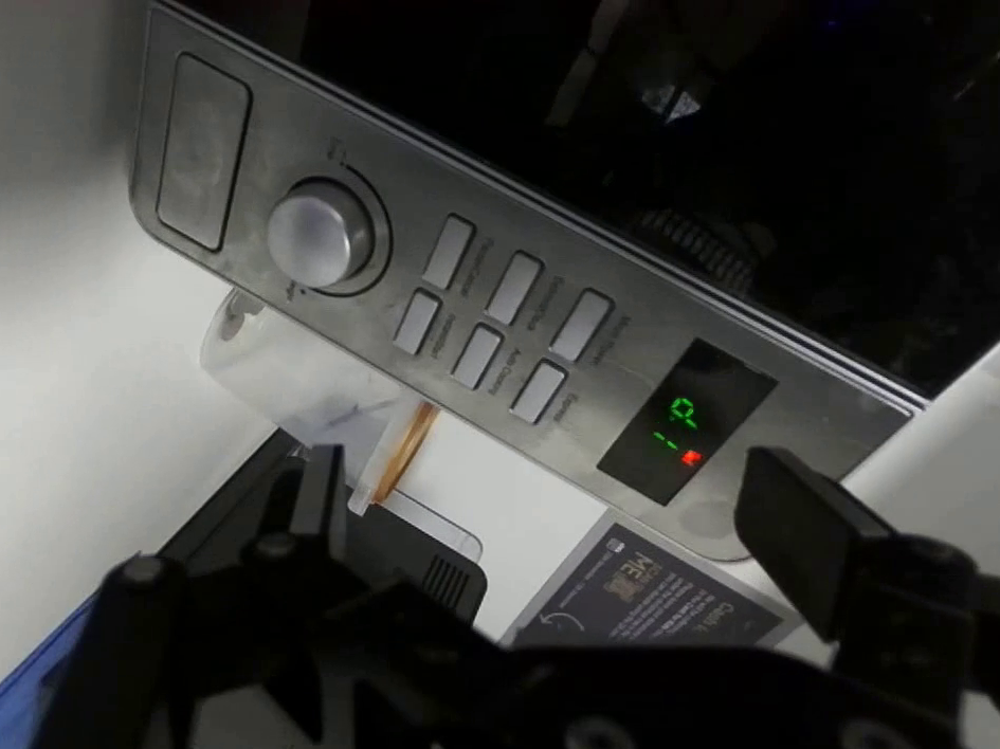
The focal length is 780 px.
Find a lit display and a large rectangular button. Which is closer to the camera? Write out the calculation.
Lit display: at (686, 422), depth ≈ 21.9 cm
Large rectangular button: at (201, 151), depth ≈ 24.4 cm
Comparison: 21.9 < 24.4
Answer: lit display
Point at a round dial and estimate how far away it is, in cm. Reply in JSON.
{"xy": [319, 233], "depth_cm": 22.8}
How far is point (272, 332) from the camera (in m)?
0.46
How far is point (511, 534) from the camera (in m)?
0.87
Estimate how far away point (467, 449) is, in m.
0.81
